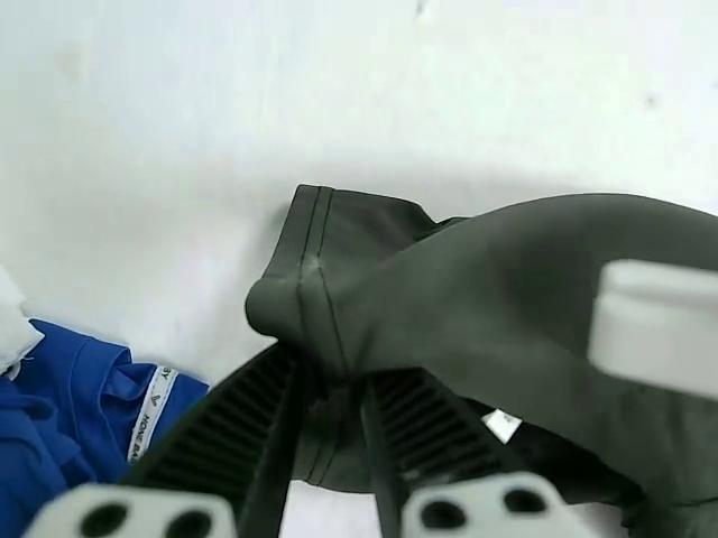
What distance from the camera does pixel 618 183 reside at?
0.27 m

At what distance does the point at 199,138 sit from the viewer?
281mm

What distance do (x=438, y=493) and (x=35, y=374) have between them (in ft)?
0.81

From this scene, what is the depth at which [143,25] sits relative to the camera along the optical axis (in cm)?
29.0

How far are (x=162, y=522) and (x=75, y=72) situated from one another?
295mm

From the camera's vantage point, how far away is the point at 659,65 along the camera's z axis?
281 millimetres

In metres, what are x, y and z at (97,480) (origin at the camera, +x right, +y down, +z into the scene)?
(-0.122, 0.098, 0.236)

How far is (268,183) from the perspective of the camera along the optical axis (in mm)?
277

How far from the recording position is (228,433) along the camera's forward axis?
93 millimetres

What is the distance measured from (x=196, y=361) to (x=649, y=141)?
0.884 ft

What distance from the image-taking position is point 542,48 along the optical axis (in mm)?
283

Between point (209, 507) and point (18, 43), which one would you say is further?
point (18, 43)

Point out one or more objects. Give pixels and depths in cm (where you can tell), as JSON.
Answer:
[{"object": "bright blue cloth shirt", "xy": [79, 405], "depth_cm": 24.6}, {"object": "dark grey-green cloth shirt", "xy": [505, 304]}]

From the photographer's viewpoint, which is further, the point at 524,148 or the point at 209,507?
the point at 524,148

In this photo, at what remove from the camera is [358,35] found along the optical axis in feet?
0.94

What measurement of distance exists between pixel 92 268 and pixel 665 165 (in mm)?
313

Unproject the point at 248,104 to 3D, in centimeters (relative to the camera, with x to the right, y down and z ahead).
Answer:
(-6.2, -9.1, 28.3)
